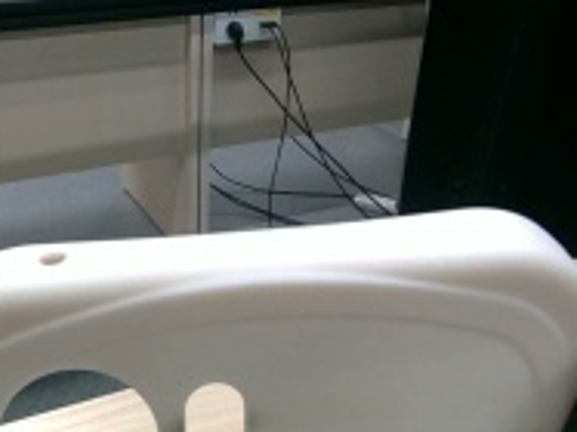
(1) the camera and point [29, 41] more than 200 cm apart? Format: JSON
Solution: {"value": false}
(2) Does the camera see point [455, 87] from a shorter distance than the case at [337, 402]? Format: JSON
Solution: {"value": false}
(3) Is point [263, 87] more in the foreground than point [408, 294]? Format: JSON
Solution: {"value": false}
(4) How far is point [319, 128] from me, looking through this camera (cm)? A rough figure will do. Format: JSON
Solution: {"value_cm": 191}
